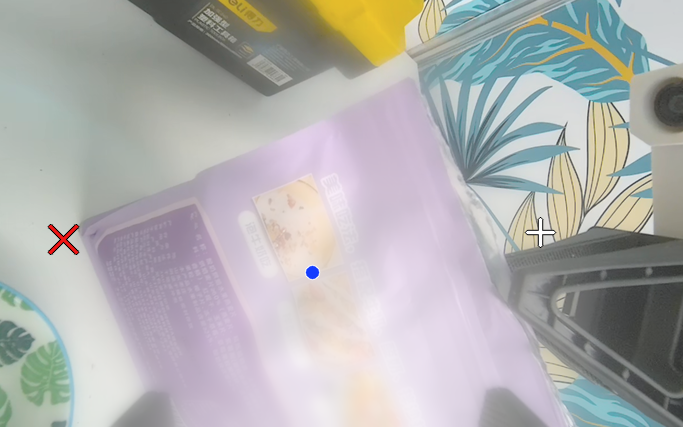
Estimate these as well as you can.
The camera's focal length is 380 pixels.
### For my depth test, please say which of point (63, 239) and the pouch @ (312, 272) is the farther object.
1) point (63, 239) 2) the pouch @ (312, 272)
1

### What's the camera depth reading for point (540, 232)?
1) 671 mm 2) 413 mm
1

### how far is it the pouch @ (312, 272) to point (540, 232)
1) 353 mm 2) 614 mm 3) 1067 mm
2

